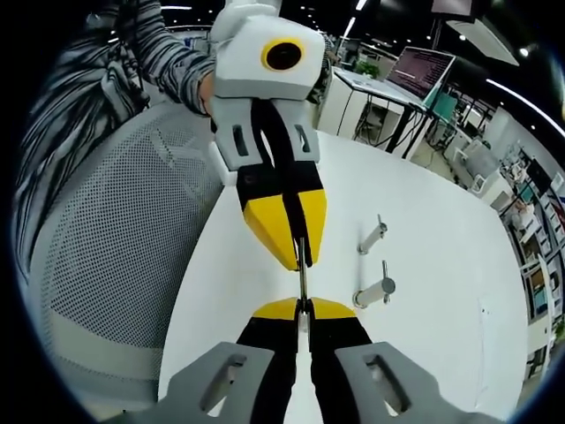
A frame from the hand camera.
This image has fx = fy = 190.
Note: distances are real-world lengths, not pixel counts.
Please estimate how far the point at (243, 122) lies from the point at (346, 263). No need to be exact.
22 cm.
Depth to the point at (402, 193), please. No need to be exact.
38 cm.
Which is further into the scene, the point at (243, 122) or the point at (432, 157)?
The point at (432, 157).
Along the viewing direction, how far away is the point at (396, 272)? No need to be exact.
25 cm.
